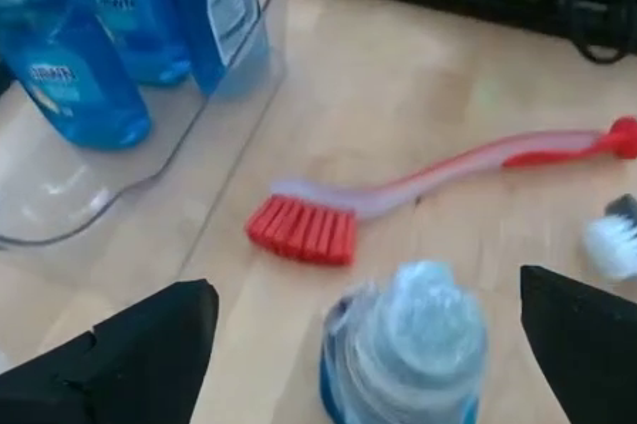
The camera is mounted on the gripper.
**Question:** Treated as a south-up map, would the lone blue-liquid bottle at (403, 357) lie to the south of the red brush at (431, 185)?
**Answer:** no

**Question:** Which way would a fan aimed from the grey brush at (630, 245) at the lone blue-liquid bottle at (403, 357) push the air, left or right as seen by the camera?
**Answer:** left

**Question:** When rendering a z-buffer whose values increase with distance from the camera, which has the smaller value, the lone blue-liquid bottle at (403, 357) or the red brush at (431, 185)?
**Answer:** the lone blue-liquid bottle

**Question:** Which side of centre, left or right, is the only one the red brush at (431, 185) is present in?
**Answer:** right

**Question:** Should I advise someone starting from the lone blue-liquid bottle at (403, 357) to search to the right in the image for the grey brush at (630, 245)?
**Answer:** yes

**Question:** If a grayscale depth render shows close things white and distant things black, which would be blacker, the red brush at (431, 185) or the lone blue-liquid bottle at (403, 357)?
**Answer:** the red brush

